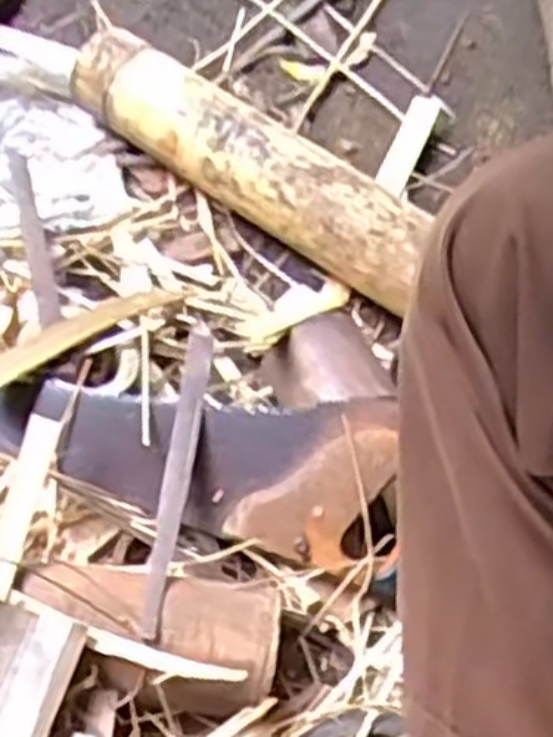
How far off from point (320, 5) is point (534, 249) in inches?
29.27

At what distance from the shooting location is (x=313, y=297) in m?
0.840

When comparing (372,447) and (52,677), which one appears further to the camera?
(372,447)

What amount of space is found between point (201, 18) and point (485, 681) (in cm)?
76.1

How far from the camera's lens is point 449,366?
0.412 metres

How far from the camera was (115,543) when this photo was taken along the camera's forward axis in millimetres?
676

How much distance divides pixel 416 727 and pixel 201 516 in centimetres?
23.3

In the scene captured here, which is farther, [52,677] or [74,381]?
[74,381]

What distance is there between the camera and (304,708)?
2.086 feet

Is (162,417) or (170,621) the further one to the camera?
(162,417)

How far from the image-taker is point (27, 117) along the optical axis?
0.922 m

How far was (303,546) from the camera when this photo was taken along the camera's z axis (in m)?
0.666

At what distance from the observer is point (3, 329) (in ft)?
2.486

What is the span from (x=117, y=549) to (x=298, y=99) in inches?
19.74

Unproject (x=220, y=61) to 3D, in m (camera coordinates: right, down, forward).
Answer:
(-0.053, -0.280, 0.988)

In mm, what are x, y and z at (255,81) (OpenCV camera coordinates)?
(-20, -262, 989)

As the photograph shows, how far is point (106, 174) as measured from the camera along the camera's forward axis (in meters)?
0.897

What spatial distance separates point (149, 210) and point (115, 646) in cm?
42.3

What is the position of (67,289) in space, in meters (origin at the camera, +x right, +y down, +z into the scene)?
(-0.162, -0.059, 0.799)

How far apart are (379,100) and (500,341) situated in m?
0.642

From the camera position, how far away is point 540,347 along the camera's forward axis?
377mm
